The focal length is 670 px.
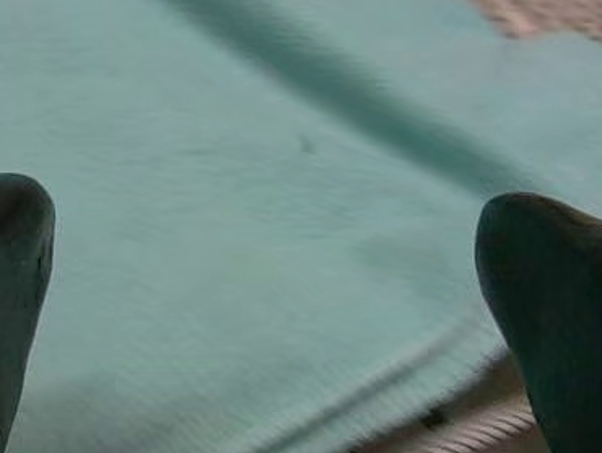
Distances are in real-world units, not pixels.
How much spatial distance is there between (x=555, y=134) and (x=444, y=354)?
0.517 feet

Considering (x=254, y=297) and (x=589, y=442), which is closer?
(x=589, y=442)

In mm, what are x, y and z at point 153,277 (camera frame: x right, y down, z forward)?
(-42, 15, 186)

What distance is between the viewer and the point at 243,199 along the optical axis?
0.708 feet

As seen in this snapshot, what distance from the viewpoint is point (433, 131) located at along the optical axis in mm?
272

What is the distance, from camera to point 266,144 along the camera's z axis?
0.24 metres

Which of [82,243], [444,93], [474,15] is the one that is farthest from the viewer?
[474,15]

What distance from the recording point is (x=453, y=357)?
0.21 m

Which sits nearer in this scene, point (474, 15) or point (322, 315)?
point (322, 315)

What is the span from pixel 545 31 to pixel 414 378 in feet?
0.90

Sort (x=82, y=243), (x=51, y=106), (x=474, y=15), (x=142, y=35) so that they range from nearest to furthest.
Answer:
1. (x=82, y=243)
2. (x=51, y=106)
3. (x=142, y=35)
4. (x=474, y=15)

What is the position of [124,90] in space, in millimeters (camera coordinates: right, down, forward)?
(-63, -49, 229)

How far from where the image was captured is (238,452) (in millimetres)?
176

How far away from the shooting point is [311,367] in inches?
7.55

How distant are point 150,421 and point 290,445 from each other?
0.04 m

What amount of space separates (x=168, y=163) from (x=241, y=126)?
36mm

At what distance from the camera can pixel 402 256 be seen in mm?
228

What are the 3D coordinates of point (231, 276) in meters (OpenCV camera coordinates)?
(-0.021, 0.015, 0.196)

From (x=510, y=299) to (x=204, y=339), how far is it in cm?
10.1

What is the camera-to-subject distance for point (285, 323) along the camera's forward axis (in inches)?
7.66

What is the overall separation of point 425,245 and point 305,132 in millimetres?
60

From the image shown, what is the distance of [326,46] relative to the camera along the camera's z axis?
11.08 inches

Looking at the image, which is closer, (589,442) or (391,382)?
(589,442)
